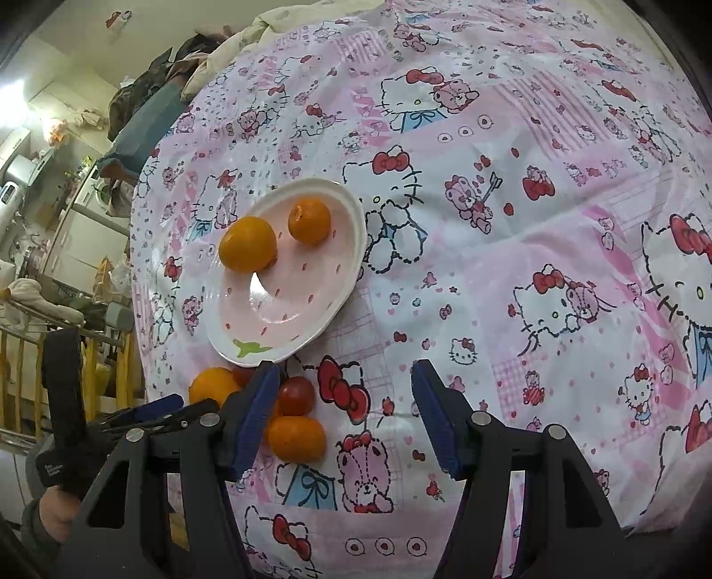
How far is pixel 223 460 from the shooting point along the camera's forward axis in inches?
2.38

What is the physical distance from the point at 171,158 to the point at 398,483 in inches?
25.03

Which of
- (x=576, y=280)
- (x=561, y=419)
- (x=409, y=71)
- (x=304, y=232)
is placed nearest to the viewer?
(x=561, y=419)

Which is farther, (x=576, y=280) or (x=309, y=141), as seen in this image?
(x=309, y=141)

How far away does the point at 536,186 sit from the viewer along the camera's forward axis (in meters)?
0.167

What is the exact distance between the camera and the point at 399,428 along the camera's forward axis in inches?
6.29

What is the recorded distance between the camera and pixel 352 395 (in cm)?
19.1

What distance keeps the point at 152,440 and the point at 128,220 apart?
306.0 cm

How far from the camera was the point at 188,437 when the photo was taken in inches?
2.51

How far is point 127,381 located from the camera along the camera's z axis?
3.504 ft

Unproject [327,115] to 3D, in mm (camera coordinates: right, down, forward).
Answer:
(-23, -249, 318)

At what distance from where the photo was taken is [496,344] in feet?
0.496

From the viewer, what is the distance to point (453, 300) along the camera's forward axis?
176 mm

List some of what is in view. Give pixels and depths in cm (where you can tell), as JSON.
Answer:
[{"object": "mandarin", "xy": [296, 439], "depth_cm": 17.3}, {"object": "red grape", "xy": [296, 394], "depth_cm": 20.0}, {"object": "pink strawberry-print plate", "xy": [289, 307], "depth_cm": 25.0}, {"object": "yellow railing", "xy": [18, 379]}, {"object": "cloth-covered table", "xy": [534, 223], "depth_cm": 16.8}]

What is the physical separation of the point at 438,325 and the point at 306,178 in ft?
0.655

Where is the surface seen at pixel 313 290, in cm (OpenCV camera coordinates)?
(-2.8, -0.6, 24.4)

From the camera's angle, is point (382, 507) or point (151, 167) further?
point (151, 167)

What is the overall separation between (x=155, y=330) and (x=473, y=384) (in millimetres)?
382
